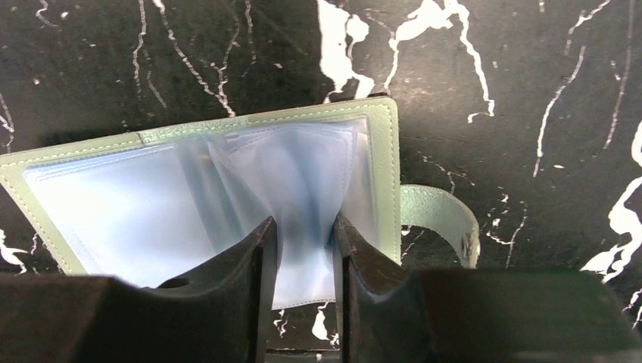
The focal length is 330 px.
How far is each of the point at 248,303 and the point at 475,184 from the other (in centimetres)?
11.5

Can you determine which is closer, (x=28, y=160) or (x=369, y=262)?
(x=369, y=262)

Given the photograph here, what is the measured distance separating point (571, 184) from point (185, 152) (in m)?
0.173

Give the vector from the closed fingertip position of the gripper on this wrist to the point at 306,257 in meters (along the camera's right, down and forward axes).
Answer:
(0.001, 0.018, 0.010)

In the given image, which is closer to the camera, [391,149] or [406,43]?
[406,43]

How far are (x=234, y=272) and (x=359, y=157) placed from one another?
0.076 meters

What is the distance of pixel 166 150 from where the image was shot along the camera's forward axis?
0.444ft

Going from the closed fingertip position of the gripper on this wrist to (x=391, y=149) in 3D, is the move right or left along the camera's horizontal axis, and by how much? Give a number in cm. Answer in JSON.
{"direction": "right", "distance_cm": 3.7}

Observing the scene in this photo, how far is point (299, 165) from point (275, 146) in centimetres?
1.3

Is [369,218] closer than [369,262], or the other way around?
[369,262]

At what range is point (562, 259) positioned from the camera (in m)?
0.172

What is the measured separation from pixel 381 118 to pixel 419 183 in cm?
3.6

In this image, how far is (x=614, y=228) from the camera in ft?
0.533

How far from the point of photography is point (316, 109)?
12.9cm

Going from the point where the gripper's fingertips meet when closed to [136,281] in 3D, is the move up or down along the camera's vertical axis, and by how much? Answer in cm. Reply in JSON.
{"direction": "down", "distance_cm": 3.1}

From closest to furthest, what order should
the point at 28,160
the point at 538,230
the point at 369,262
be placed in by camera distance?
the point at 369,262 → the point at 28,160 → the point at 538,230

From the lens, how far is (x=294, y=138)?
0.436 feet

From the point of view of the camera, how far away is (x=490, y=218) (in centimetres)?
15.8

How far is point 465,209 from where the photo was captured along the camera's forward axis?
0.154m

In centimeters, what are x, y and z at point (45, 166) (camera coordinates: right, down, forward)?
(-11.7, -0.8, 13.7)

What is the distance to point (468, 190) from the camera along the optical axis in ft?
0.492

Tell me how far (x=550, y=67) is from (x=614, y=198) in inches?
3.09

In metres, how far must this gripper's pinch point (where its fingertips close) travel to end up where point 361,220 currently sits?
0.027

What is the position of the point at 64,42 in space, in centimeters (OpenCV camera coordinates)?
(-9.2, -5.1, 11.6)

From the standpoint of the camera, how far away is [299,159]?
0.448 feet

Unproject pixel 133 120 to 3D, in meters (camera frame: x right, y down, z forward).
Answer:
(-0.076, -0.026, 0.131)

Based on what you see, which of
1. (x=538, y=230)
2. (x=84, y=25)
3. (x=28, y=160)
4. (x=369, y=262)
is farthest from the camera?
(x=538, y=230)
